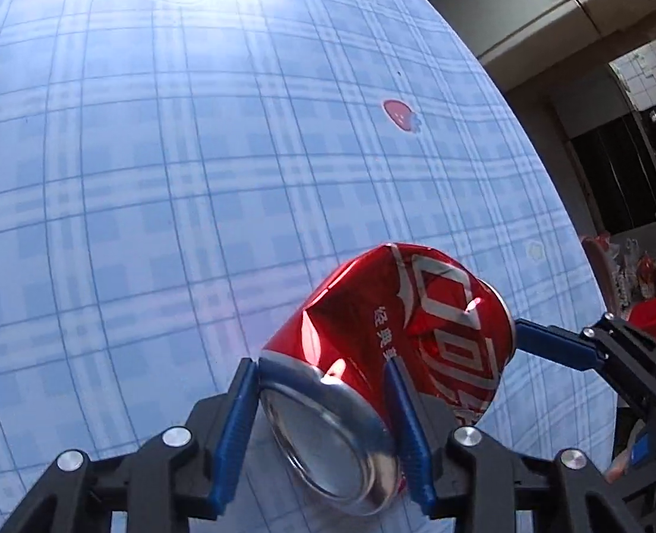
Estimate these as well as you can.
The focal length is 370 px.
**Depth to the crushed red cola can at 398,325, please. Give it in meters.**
About 0.12 m.

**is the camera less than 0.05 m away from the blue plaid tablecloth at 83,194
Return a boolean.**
false

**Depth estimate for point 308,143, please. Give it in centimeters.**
17 cm, roughly.

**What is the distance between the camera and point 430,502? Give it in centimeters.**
Roughly 6 cm from the viewpoint.

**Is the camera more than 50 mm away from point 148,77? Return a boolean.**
true

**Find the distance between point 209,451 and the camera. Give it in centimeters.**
Looks like 7 cm.

